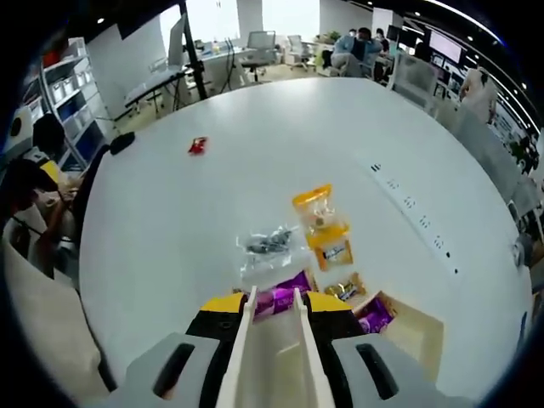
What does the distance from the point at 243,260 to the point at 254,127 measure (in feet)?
0.90

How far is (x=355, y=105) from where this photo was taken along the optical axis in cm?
41.8

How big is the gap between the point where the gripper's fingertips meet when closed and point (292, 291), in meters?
0.05

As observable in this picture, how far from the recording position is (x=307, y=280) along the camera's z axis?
0.565ft

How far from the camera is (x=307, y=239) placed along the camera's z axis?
208mm

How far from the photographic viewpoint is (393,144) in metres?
0.32

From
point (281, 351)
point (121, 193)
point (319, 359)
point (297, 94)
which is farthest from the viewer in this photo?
point (297, 94)

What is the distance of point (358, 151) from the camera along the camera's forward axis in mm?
298

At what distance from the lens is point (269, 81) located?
255.8 centimetres

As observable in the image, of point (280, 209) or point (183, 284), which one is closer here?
point (183, 284)

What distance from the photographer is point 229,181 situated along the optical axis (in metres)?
0.26

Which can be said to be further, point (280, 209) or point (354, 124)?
point (354, 124)

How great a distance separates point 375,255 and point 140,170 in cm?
44.3

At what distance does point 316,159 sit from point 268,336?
26.2cm

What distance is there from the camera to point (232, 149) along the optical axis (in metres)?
0.31

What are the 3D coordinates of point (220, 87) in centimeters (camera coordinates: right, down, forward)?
(-70.8, -158.6, 184.6)

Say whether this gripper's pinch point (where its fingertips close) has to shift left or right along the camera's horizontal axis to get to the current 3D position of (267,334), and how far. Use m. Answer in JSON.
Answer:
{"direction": "left", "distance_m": 0.020}

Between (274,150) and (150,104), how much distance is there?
160.31 inches

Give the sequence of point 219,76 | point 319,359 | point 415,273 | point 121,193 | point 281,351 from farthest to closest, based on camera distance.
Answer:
point 219,76
point 121,193
point 415,273
point 281,351
point 319,359

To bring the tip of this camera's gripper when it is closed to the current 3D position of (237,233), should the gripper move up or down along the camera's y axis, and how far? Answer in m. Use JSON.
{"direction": "up", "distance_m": 0.027}

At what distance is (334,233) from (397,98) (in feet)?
2.46

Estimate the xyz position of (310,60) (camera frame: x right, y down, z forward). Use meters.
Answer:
(0.805, -3.430, 3.015)

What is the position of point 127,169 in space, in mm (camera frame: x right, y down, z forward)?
(-344, -94, 304)

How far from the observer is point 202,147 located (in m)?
0.30

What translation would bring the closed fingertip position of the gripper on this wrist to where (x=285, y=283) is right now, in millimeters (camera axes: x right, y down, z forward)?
(-1, 20, 47)

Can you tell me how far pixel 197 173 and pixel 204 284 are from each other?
0.590ft
